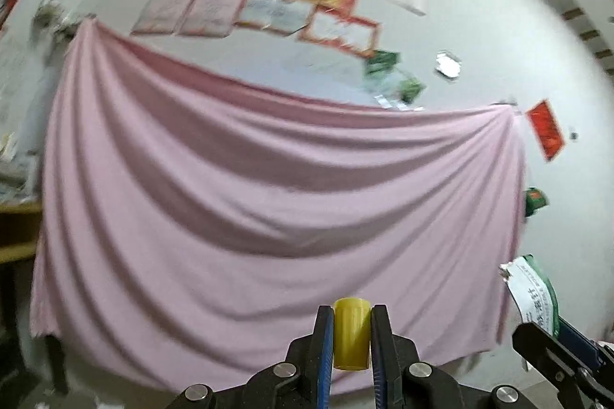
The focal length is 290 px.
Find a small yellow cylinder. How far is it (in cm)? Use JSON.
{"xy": [351, 333], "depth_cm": 10.9}
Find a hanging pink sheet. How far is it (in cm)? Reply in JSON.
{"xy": [272, 187], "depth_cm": 81.8}
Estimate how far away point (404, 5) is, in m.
0.964
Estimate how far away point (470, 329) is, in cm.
106.3
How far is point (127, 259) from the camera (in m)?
0.613
